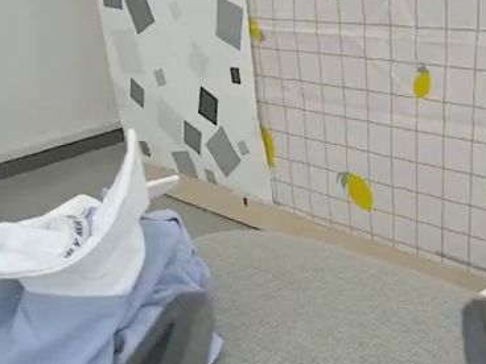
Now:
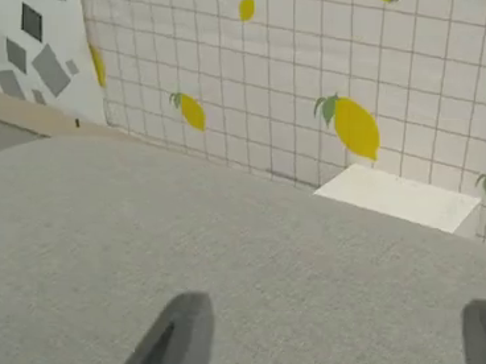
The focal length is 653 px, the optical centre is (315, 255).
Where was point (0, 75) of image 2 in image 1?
[176, 156]
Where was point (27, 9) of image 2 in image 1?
[204, 93]
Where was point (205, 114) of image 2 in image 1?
[373, 194]
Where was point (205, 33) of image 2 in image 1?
[376, 111]
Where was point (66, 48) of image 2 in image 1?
[238, 129]
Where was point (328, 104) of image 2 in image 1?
out of view
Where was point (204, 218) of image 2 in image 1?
[394, 341]
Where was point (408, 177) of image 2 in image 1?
out of view
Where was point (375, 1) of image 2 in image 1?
out of view
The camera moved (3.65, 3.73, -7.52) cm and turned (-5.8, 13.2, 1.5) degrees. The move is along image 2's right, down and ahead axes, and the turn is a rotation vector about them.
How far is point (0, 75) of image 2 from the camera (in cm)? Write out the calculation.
In image 1: (176, 156)
Lens distortion: small
With the camera's turn undone = (176, 156) rotated by (5.8, -13.2, -1.5) degrees = (-2, 82)
Disparity in y = 82 - 75 = 7 px, too small to triangulate
Estimated depth: about 146.6 cm
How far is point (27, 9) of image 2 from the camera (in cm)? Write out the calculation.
In image 1: (204, 93)
Lens distortion: small
With the camera's turn undone = (204, 93) rotated by (5.8, -13.2, -1.5) degrees = (27, 11)
Disparity in y = 11 - 9 = 2 px, too small to triangulate
Estimated depth: about 130.5 cm
